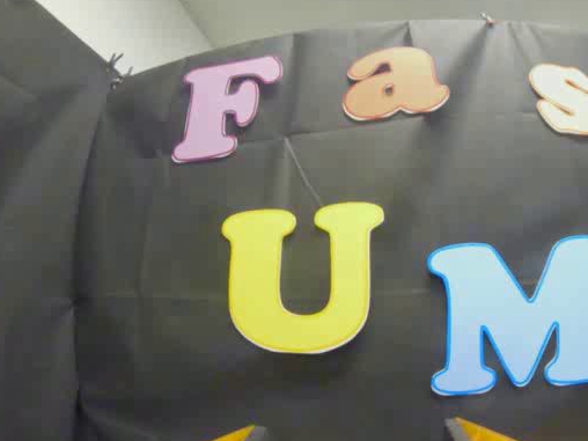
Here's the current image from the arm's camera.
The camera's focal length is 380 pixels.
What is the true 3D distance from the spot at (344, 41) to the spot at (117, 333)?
Approx. 115 cm
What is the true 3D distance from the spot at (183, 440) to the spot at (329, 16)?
Approx. 288 cm
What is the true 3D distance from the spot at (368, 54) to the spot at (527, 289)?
Approx. 83 cm
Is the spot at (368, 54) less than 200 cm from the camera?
Yes
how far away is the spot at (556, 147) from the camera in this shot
Approx. 68 cm
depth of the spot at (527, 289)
Approx. 61 cm
